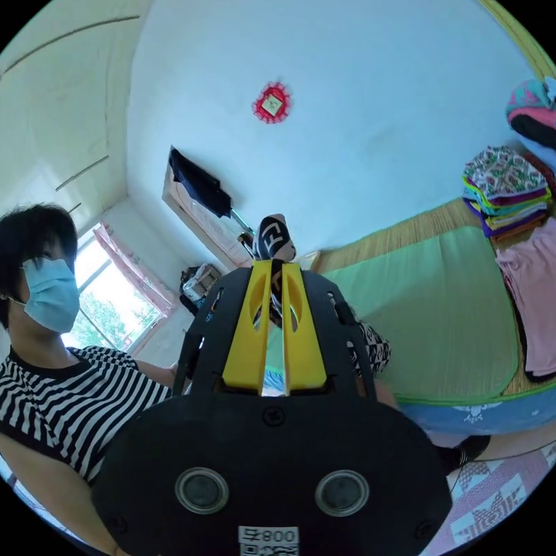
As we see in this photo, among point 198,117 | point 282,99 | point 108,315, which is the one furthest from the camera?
point 108,315

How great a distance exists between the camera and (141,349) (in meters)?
3.299

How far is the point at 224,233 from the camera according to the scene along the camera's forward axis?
2626 millimetres

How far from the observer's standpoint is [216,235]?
284.0 centimetres

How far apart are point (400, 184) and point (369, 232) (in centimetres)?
45.6

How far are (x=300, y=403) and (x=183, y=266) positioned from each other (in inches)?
177.69

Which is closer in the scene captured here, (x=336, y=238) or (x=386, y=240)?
(x=386, y=240)

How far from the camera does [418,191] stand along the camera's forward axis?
1.001 m

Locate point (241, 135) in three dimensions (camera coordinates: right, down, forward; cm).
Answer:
(-30.2, -117.3, 134.0)

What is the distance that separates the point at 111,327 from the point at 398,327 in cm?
474.0

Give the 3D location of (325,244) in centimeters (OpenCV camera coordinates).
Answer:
(44.0, -31.0, 174.8)

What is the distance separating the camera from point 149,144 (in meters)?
1.911

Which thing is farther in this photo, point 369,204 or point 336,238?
point 336,238

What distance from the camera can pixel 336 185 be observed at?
4.259 ft

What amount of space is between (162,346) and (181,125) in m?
3.912

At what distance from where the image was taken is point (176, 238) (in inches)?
139.45

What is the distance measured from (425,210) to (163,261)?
4.458m

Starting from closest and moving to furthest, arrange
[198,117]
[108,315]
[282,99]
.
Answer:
1. [282,99]
2. [198,117]
3. [108,315]

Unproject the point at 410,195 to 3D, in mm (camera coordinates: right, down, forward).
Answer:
(886, -540, 1050)

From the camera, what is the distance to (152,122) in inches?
62.90

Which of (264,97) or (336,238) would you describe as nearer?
(264,97)

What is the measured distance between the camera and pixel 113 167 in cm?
236.2

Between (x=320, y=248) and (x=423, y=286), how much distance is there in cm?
116.5
